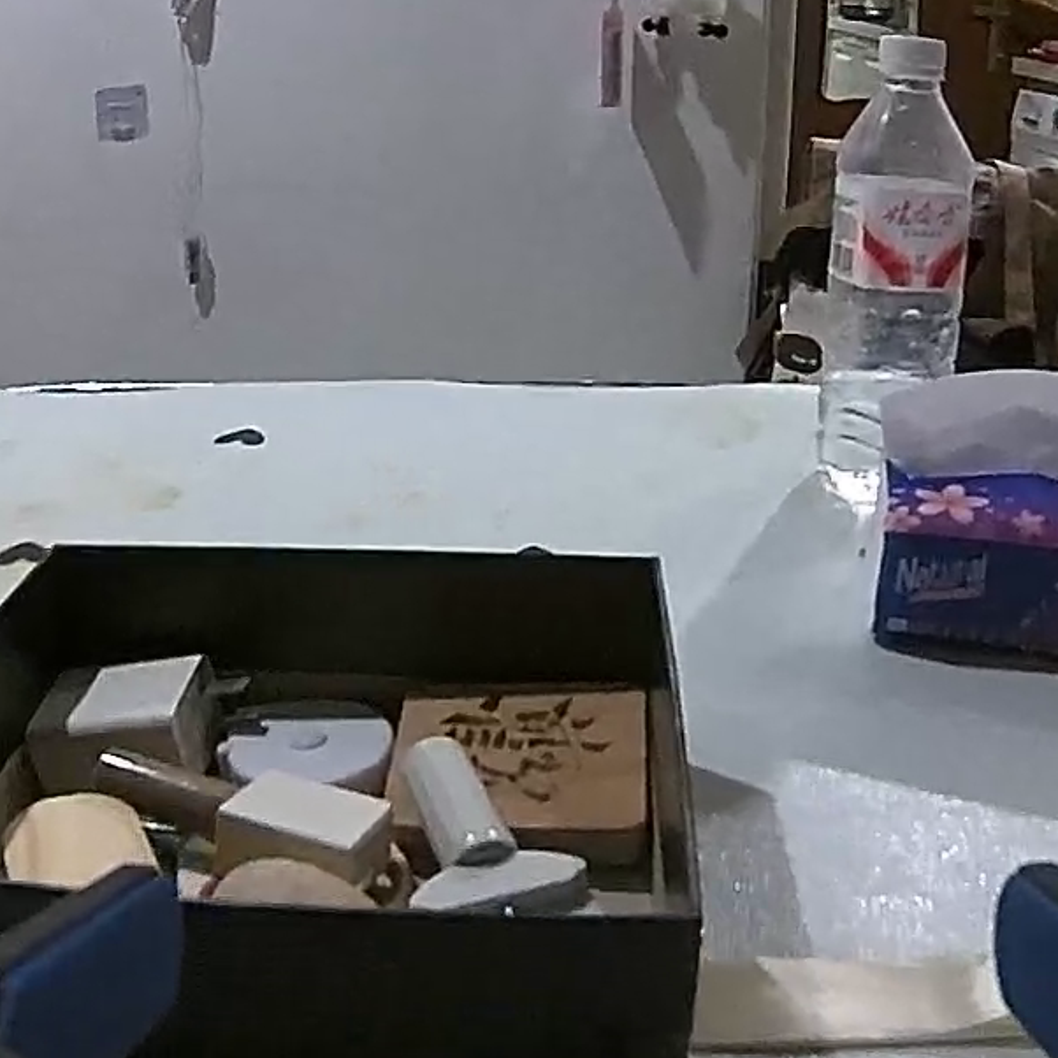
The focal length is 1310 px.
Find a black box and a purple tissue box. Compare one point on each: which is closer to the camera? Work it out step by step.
Black box: at (361, 1027), depth ≈ 24.8 cm
Purple tissue box: at (1034, 566), depth ≈ 46.5 cm
Depths: 24.8 < 46.5
Closer to the camera: black box
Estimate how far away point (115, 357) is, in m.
1.308
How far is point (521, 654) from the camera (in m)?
0.404
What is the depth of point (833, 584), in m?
0.543
